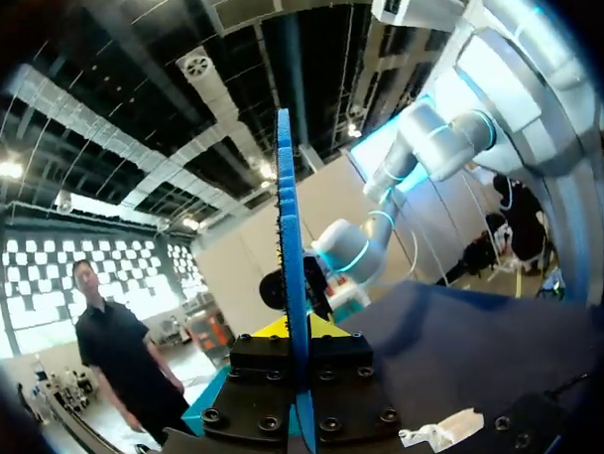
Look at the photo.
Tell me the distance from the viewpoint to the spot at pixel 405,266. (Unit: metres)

Around 2.085m

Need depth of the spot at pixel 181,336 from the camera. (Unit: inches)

Around 241.9in

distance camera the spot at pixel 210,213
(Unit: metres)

Around 7.701m

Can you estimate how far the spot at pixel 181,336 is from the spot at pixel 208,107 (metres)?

Around 7.577m

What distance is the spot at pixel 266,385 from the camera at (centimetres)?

Around 6.0cm

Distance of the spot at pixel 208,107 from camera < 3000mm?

No

